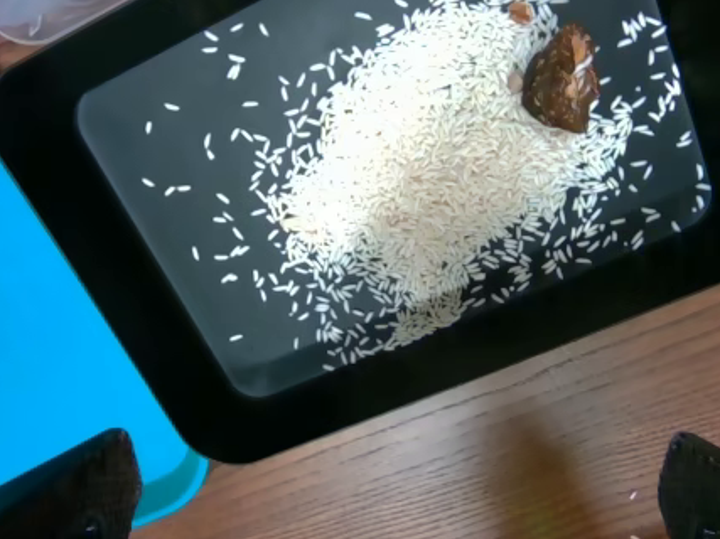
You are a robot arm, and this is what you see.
Q1. Find a brown scrap and give the pixel.
A1. 560,76

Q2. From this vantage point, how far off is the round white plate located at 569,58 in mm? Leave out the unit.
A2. not visible

Q3. Give a pixel on a black tray, and its distance along the optical axis in mm.
A3. 48,120, 234 mm

